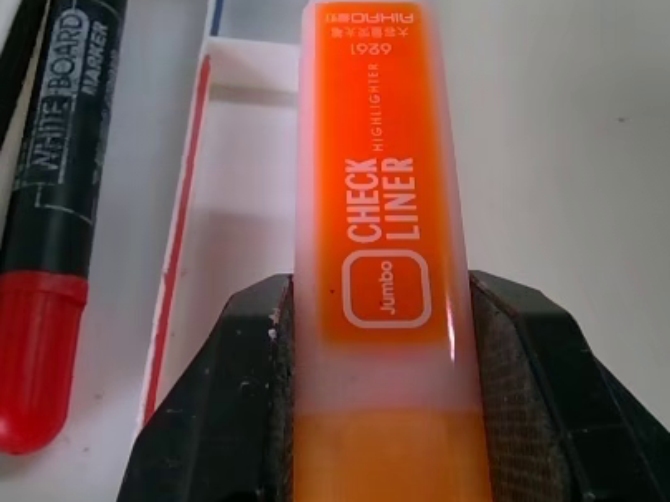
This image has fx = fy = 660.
From the viewpoint, the red marker at (58,196) is farther than the orange highlighter at (377,226) by approximately thirty-six millimetres.
Measured in 3D, the distance from the red marker at (58,196) to point (378,274) is seventy-seven millimetres.
The photo places point (458,474) at a depth of eighty-five millimetres.
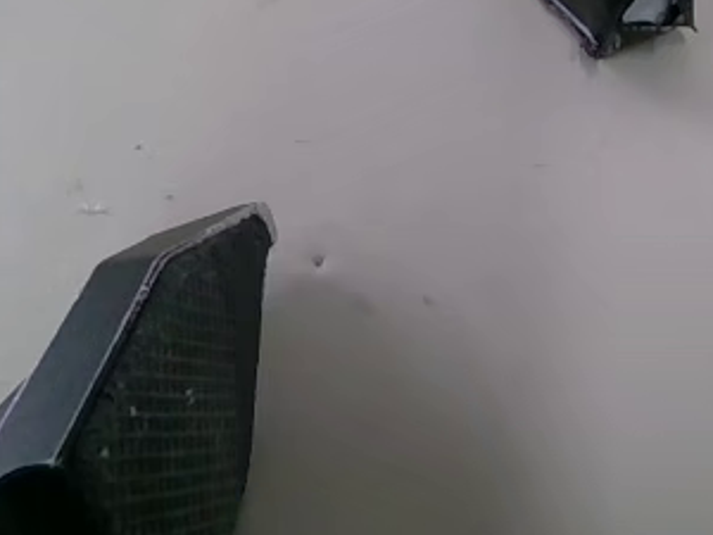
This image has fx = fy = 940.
Measured in 3D, the distance from point (690,193) to point (531,227) is twenty-one millimetres.
The photo places point (459,160) at a depth of one hundred twenty-one millimetres.
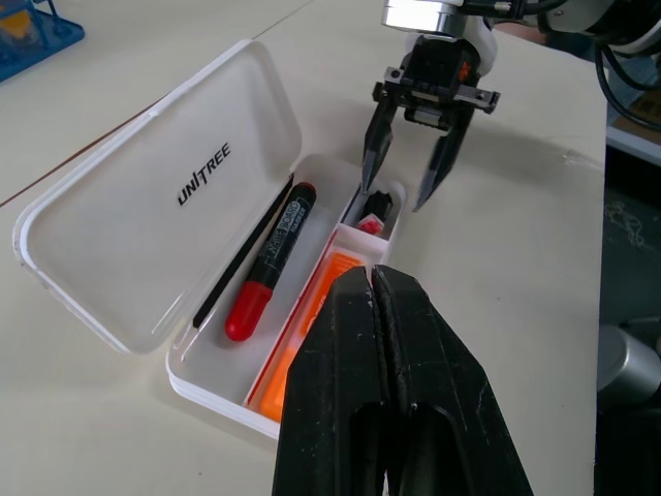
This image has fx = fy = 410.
Measured in 3D, the distance from point (220,155) to the thin black pen at (243,255) is sixty-two millimetres.
The photo places the thin black pen at (243,255) at a depth of two hundred fifty-five millimetres.
